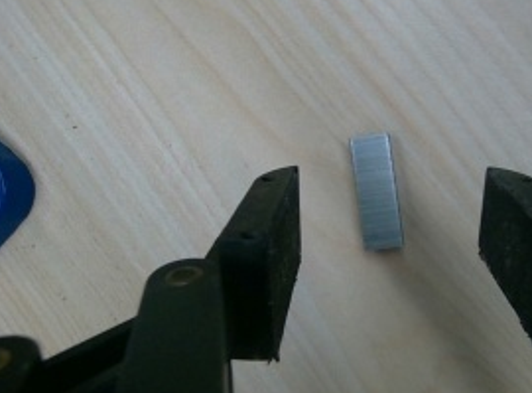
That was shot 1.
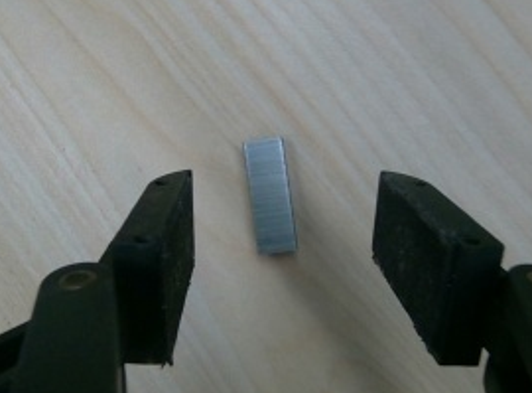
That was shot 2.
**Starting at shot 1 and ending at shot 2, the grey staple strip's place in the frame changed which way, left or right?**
left

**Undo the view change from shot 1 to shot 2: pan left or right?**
left

